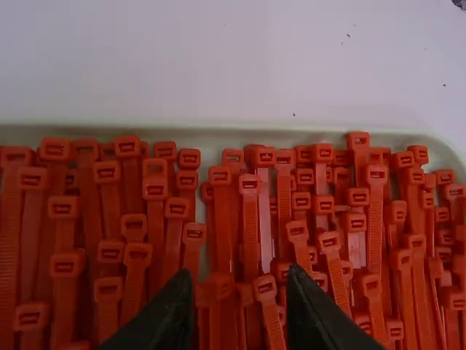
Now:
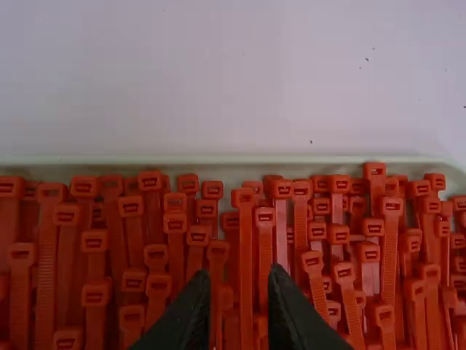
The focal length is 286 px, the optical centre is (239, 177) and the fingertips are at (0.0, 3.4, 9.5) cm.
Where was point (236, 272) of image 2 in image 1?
[218, 243]
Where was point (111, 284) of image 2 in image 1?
[84, 254]
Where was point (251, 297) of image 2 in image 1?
[233, 264]
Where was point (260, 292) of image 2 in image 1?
[245, 261]
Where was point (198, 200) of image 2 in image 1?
[177, 170]
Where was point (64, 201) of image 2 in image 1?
[31, 165]
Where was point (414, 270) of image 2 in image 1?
[400, 240]
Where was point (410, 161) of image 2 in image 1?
[393, 132]
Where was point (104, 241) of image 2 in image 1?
[74, 207]
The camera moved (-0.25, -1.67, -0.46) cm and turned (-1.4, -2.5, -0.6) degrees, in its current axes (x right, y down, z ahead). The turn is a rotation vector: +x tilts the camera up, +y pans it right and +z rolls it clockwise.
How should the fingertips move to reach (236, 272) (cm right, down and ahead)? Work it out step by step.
Match in image 1: (218, 243)
Lens distortion: small
With the camera's turn undone = (218, 243) rotated by (1.4, 2.5, 0.6) degrees = (230, 235)
Shift in y = 235 − 272 = -37 px
Pixels from centre = 235 − 177 = 58 px
Depth = (focal length × move down − pixels from centre × move ahead) / shift = (286 × (-1.67) − 58 × (-0.46)) / (-37) = (-477.62 − (-26.68)) / (-37) = -450.94 / (-37) = 12.2 cm
Right of the camera = (x − centre x) × depth / focal length = (236 − 239) × 12.2 / 286 = -0.1 cm
Down from the camera = (y − centre y) × depth / focal length = (272 − 177) × 12.2 / 286 = 4.1 cm
Offset = (right, down, depth) − fingertips = (-0.1, 4.1, 12.2) − (0.0, 3.4, 9.5) = (-0.1, 0.7, 2.7) cm
Between the fingers? no
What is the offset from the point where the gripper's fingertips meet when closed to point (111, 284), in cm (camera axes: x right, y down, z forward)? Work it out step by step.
Match in image 1: (84, 254)
Lens distortion: small
With the camera's turn undone = (84, 254) rotated by (1.4, 2.5, 0.6) degrees = (100, 243)
Shift in y = 243 − 284 = -41 px
Pixels from centre = 243 − 177 = 66 px
Depth = (focal length × move down − pixels from centre × move ahead) / shift = (286 × (-1.67) − 66 × (-0.46)) / (-41) = (-477.62 − (-30.36)) / (-41) = -447.26 / (-41) = 10.9 cm
Right of the camera = (x − centre x) × depth / focal length = (111 − 239) × 10.9 / 286 = -4.9 cm
Down from the camera = (y − centre y) × depth / focal length = (284 − 177) × 10.9 / 286 = 4.1 cm
Offset = (right, down, depth) − fingertips = (-4.9, 4.1, 10.9) − (0.0, 3.4, 9.5) = (-4.9, 0.7, 1.4) cm
Between the fingers? no
